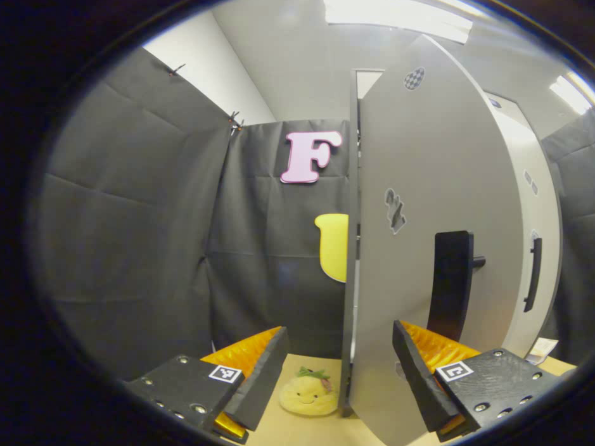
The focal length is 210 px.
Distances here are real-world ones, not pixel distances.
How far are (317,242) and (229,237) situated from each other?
1.520 ft

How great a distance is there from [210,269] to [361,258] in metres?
0.902

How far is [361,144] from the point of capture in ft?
1.268

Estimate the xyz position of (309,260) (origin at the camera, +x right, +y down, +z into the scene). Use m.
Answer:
(0.053, 0.201, 0.936)

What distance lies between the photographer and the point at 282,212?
1.032 meters

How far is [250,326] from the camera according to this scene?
0.920m

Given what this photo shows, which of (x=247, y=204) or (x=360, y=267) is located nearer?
(x=360, y=267)

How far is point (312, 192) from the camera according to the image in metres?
1.039

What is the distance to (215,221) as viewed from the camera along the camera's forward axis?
1.066 meters

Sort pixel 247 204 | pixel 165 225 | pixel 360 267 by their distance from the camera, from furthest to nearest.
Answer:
pixel 247 204 > pixel 165 225 > pixel 360 267

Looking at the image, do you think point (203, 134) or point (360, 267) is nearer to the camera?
point (360, 267)

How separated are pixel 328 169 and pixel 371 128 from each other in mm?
719

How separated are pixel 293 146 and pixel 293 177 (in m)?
0.249

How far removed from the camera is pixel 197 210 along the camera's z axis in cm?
96.0

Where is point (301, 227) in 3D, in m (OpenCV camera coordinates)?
(0.021, 0.023, 0.991)

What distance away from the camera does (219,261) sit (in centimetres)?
100.1

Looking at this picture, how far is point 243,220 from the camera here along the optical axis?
104.8 cm
